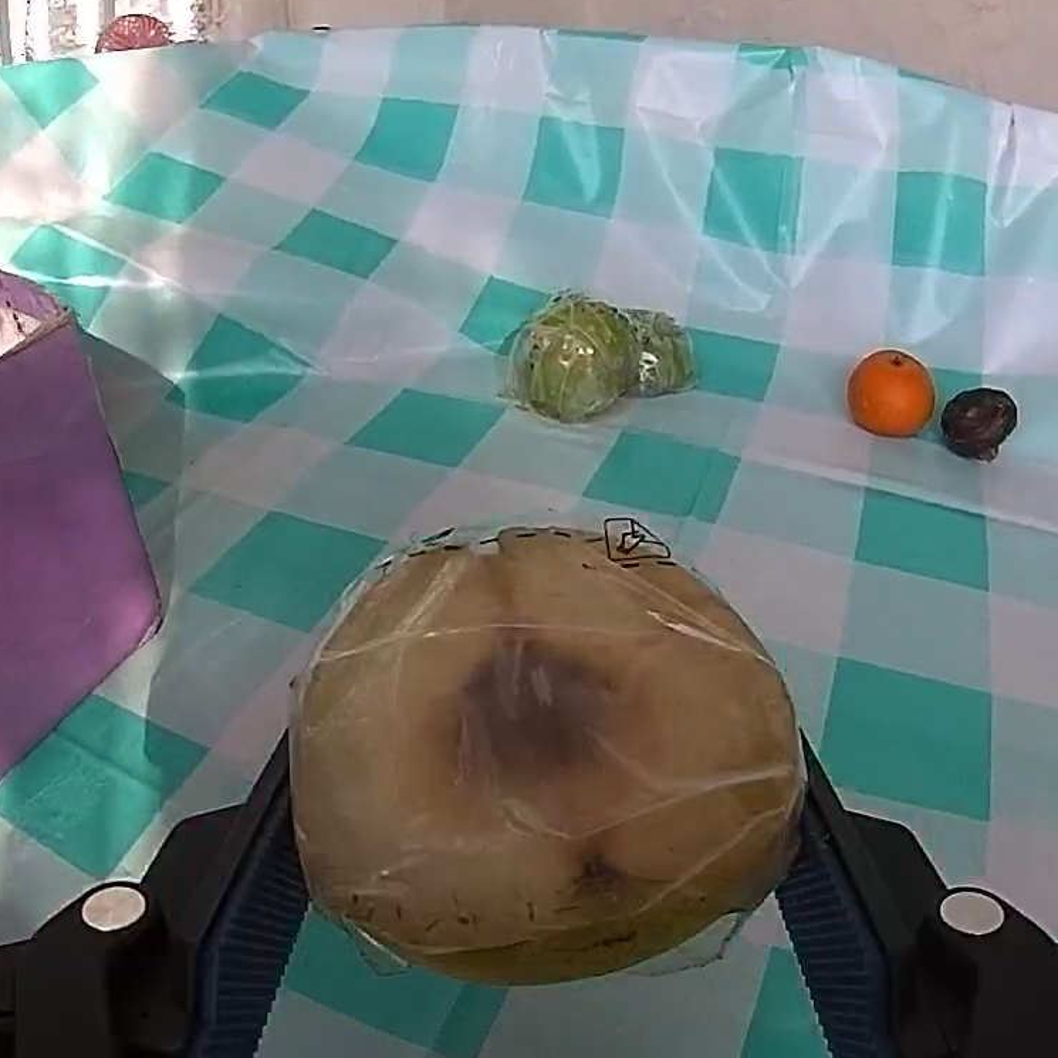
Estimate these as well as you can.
- open gripper how much for the plastic-wrapped yellow fruit at (548, 763)?
- It measures about 61 millimeters.
- In terms of depth, which comes first from the camera: the plastic-wrapped yellow fruit at (548, 763) or the small dark fruit at (974, 423)?
- Closer: the plastic-wrapped yellow fruit
- How far is the orange at (888, 392) from me, looking through this camera?
- Around 392 millimeters.
- I need the actual distance from the orange at (888, 392) to the plastic-wrapped yellow fruit at (548, 763), not the on-screen one.
- Looks like 351 millimeters.
